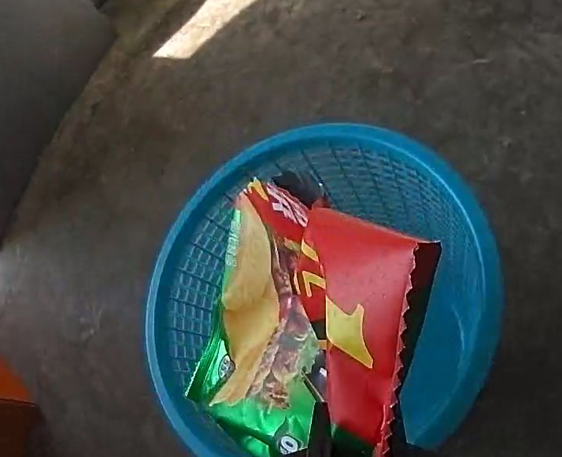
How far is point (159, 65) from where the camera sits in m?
0.863

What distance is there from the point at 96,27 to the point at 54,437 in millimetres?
808

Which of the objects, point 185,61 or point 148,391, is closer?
point 148,391

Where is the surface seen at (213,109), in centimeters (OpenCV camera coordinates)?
(-10.7, -18.4, 73.2)

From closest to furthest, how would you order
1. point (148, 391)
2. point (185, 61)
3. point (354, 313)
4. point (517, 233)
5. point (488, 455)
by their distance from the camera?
point (354, 313) → point (488, 455) → point (517, 233) → point (148, 391) → point (185, 61)

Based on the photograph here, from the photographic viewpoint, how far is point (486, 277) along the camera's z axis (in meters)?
0.238

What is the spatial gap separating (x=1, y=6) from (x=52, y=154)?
13.15 inches

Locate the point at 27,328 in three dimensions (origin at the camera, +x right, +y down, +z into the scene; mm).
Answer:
(-453, 155, 758)

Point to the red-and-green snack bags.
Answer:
[350, 325]

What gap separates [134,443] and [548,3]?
0.820 m

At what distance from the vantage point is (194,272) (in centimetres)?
37.2

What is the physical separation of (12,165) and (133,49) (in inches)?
13.44

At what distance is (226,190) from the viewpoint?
0.373m

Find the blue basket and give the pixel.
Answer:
[452, 285]

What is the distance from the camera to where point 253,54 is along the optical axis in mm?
749

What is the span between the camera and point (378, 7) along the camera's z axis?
67.6 centimetres

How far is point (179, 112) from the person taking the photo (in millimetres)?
770

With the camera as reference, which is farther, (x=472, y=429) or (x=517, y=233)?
(x=517, y=233)

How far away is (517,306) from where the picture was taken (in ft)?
1.400
